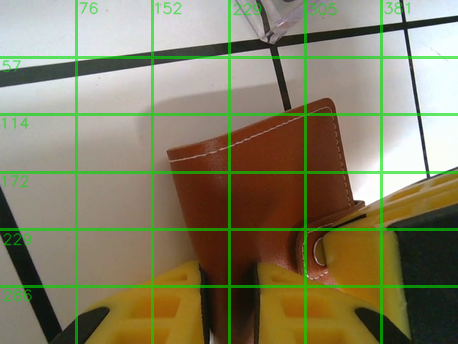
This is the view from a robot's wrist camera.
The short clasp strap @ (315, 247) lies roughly 3.2 cm from the fingertips.
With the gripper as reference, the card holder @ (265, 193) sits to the right.
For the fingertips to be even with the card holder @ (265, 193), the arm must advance 1.0 cm.
